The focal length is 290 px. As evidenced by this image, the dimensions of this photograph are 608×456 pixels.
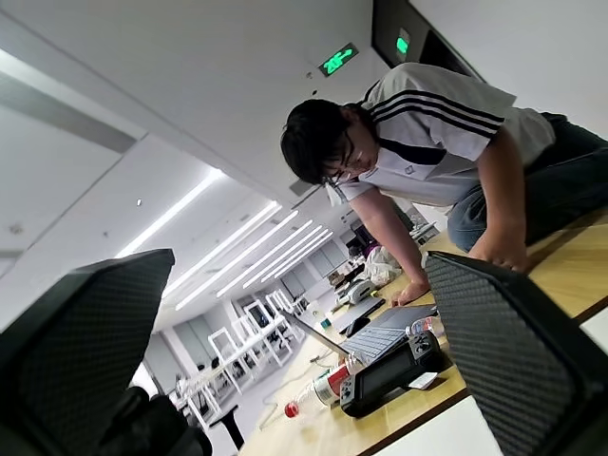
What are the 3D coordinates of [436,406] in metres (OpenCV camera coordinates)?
(0.169, 0.210, 0.372)

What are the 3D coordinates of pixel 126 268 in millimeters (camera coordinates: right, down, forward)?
(-43, 6, 69)

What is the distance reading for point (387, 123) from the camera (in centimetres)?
75.2

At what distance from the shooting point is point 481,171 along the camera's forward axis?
69.1cm

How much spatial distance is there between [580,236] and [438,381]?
0.390 m

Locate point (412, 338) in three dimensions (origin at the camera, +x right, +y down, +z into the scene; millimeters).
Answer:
(192, 170, 515)

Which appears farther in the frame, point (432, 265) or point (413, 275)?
point (413, 275)

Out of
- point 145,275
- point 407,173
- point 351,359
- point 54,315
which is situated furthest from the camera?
point 407,173

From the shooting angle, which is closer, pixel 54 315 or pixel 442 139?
pixel 54 315

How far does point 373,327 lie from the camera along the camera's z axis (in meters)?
0.869

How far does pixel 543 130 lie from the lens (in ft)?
2.451

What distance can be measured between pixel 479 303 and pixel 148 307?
0.270 feet

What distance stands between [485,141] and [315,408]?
719 mm

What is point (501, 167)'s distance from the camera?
2.124 feet

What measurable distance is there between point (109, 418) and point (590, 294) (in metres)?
0.501

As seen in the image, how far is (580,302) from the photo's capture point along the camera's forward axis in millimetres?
359

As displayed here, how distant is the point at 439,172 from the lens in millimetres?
804

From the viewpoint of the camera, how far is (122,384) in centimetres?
6.8

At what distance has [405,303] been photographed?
0.877 meters

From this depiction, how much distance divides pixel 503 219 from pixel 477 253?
8.5 centimetres

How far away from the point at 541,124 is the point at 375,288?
3.028ft

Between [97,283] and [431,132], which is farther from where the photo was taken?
[431,132]

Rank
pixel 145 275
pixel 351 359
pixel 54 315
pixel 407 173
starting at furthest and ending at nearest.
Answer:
pixel 407 173 > pixel 351 359 > pixel 145 275 > pixel 54 315
